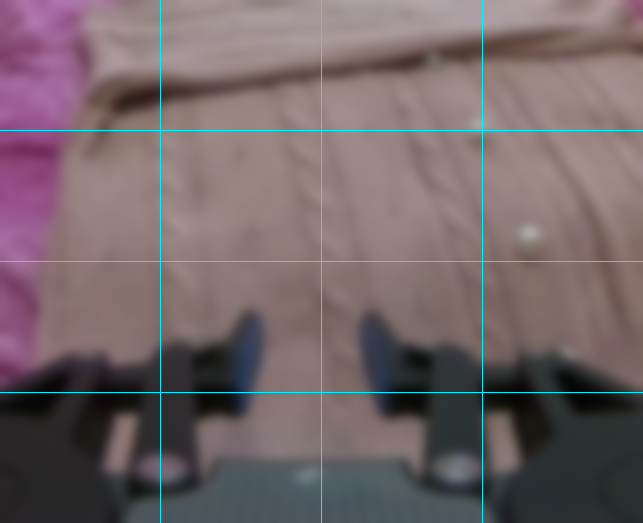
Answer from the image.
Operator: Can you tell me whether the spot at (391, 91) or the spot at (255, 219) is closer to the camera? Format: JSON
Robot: {"answer": "spot at (255, 219)"}
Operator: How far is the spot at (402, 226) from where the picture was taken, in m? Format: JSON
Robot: {"answer_m": 0.24}
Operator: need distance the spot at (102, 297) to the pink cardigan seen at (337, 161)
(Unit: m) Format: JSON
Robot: {"answer_m": 0.13}
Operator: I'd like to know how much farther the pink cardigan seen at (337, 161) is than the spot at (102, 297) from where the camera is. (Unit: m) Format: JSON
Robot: {"answer_m": 0.05}
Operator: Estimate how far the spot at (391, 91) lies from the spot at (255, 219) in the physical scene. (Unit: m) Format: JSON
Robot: {"answer_m": 0.12}
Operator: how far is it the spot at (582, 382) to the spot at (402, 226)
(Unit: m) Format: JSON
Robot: {"answer_m": 0.16}
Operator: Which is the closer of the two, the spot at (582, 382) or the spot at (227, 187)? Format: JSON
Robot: {"answer": "spot at (582, 382)"}
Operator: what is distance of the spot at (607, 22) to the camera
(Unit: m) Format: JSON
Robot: {"answer_m": 0.32}
